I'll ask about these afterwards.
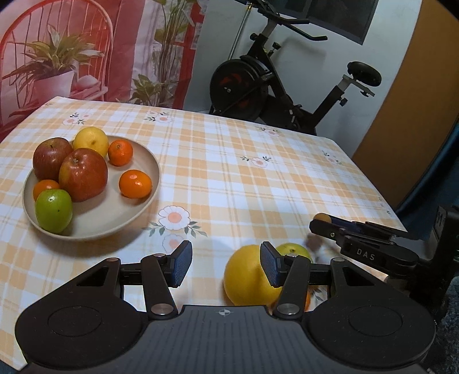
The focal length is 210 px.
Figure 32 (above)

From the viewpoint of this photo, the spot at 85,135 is 24.0 cm away.
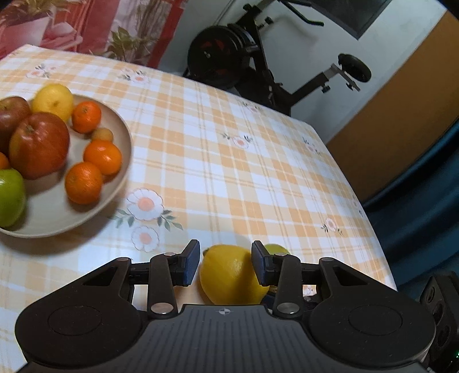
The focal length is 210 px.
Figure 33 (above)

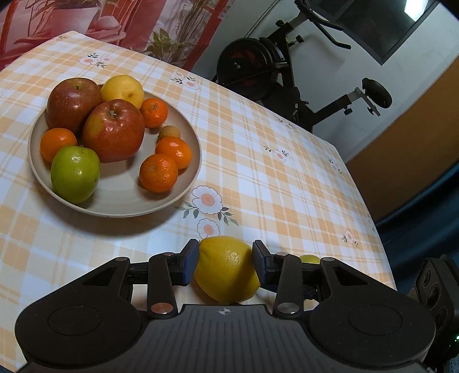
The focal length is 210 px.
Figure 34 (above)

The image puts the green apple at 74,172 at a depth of 13.3 cm.
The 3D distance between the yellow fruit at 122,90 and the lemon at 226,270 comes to 20.8 cm.
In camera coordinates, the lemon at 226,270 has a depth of 14.9 cm.
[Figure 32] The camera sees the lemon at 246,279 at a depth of 17.5 cm.
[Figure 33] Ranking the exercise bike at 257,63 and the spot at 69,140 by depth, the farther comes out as the exercise bike at 257,63.
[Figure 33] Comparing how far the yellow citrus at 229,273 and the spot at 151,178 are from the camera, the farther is the spot at 151,178.
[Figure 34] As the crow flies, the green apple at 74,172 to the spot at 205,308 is 14.0 cm.
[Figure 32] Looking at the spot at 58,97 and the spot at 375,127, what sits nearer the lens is the spot at 58,97.
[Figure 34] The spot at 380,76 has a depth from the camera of 96.8 cm.
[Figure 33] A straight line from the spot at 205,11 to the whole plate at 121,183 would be 159.1 cm long.
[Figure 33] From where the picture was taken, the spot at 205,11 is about 110.6 cm away.
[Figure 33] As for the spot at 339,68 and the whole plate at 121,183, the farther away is the spot at 339,68.
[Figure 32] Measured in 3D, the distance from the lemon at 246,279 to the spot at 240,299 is 2.3 cm.
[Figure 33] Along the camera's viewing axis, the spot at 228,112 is 41.4 cm out.
